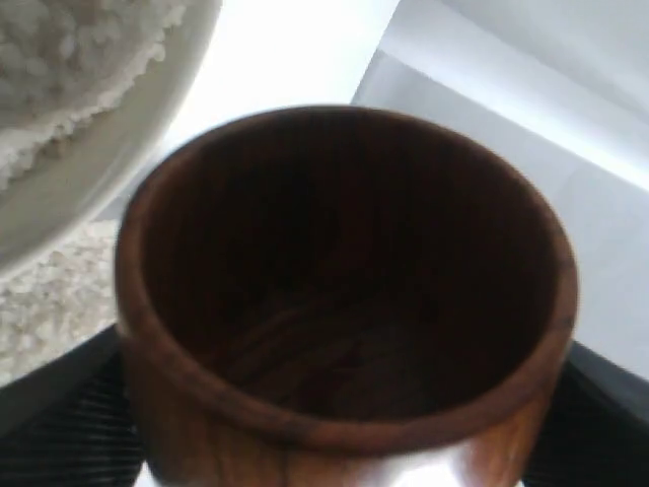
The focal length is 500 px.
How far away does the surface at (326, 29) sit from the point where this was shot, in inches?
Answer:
I'd say 12.8in.
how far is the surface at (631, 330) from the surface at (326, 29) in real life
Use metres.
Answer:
About 0.454m, straight-line.
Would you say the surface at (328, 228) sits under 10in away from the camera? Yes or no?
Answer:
Yes.
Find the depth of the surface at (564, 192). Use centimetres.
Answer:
Approximately 53.6cm.
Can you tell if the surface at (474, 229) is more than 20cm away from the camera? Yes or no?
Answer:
No.
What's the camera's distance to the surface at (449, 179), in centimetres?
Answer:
Somewhere near 10.3cm.
